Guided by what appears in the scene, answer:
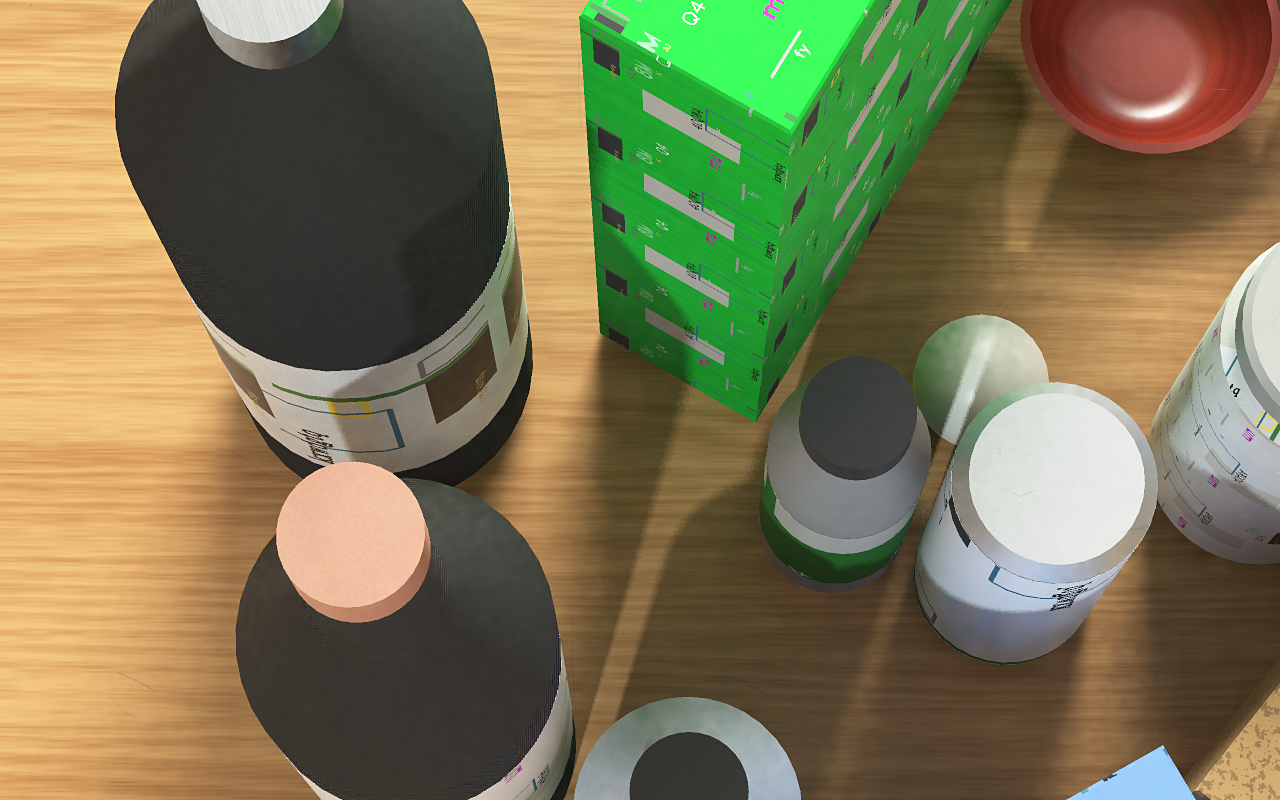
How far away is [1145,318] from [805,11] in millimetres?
289

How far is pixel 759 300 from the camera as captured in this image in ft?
2.734

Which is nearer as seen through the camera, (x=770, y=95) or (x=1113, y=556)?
(x=770, y=95)

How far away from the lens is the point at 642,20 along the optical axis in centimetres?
70.6

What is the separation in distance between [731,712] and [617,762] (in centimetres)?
3.5

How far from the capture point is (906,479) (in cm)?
84.6

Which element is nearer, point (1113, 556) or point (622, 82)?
point (622, 82)

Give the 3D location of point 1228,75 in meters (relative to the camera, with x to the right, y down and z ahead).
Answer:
(0.180, -0.099, 0.974)

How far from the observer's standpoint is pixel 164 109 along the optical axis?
71.0cm

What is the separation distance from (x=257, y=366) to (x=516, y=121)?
0.190m

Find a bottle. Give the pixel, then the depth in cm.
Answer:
[843, 475], 82.7 cm

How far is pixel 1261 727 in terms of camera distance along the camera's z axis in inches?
32.86

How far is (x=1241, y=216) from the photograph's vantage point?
0.972 meters

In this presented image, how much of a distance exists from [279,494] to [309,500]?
312 mm

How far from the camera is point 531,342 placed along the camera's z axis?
0.958 metres

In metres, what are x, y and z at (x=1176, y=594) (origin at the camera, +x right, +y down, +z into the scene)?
(0.159, 0.058, 0.944)

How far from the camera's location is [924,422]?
2.820 feet

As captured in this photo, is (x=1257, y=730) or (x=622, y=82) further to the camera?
(x=1257, y=730)
